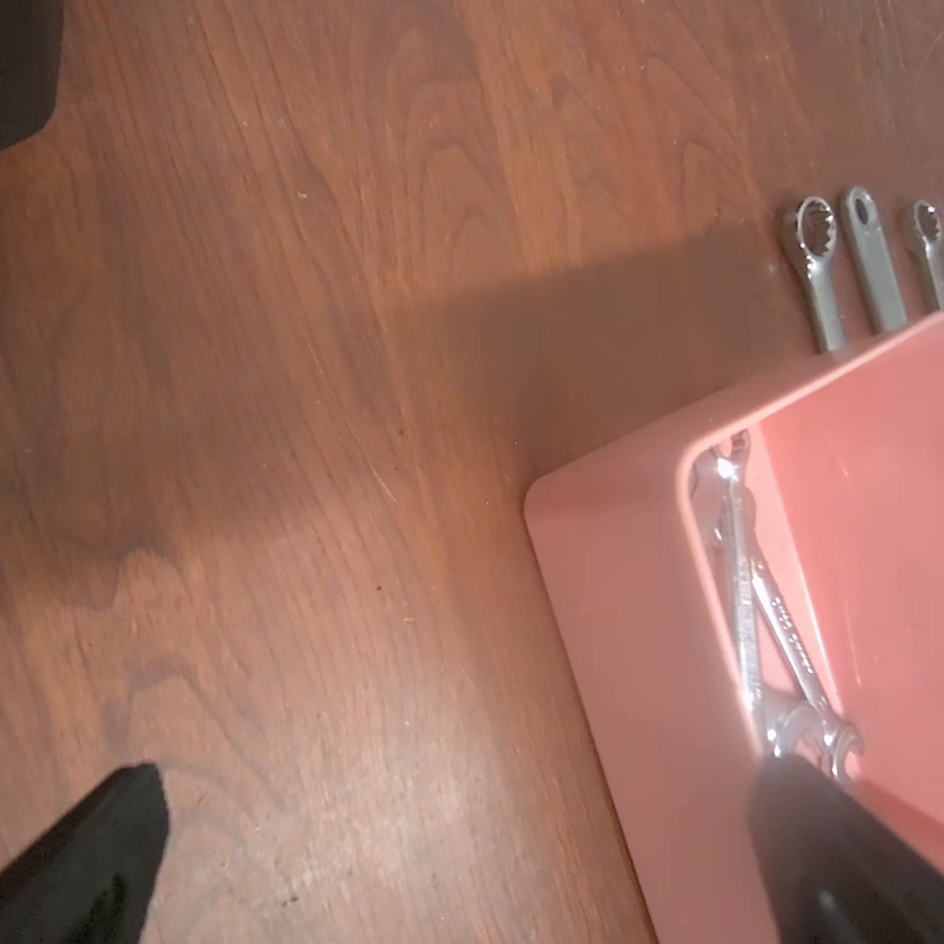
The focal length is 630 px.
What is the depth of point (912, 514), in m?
0.254
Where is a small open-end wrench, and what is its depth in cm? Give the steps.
Pixel: (807, 236)
Endpoints: (806, 198), (815, 327)
Span in pixels = sqrt((815 - 806)^2 + (327 - 198)^2) = 129 px
Real span ≈ 6.3 cm
Distance = focal length * real span / span in pixels = 630 * 6.3 / 129 = 30.8 cm
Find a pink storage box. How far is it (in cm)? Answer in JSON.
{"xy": [888, 537], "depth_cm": 26.4}
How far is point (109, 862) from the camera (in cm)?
7.7
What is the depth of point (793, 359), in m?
0.314
